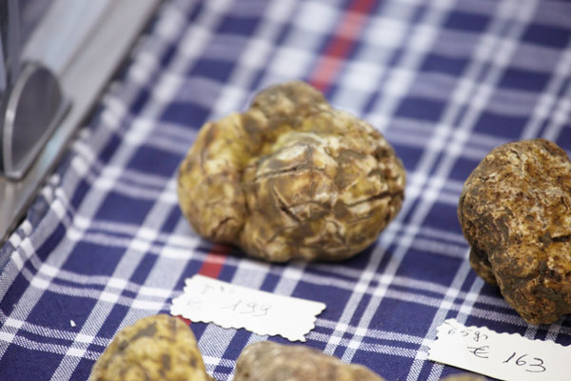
1. Pick the farther one: the textured truffle surface at (290, 179) or point (525, 38).
point (525, 38)
2. Pick the farther one: point (529, 97) or the price tag at (246, 308).
point (529, 97)
3. Pick the farther one: point (351, 6) or point (343, 170).
point (351, 6)
4. What's the distance between the textured truffle surface at (290, 179) and the price tag at (246, 308)?
38 mm
5. Compute the norm of the vector from point (351, 6) to point (343, 170).
142 mm
6. Any idea how far point (529, 97) is from point (525, 38)?
32 mm
